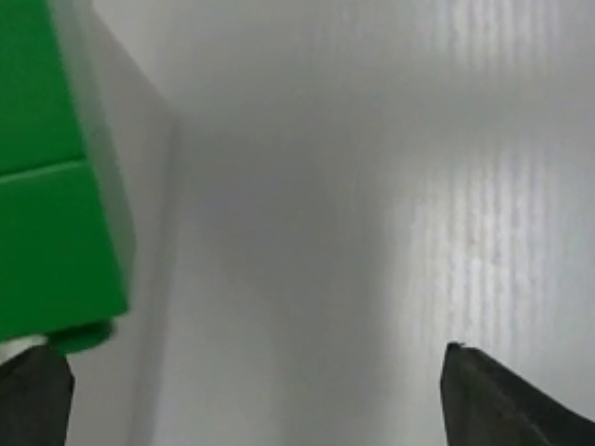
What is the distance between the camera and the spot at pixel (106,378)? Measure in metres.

~0.290 m.

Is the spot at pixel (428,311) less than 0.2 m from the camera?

No.

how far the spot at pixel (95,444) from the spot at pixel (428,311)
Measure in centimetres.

~12.6 cm.

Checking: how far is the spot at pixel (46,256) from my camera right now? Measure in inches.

~3.7 in.

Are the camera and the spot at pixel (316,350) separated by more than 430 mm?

No.

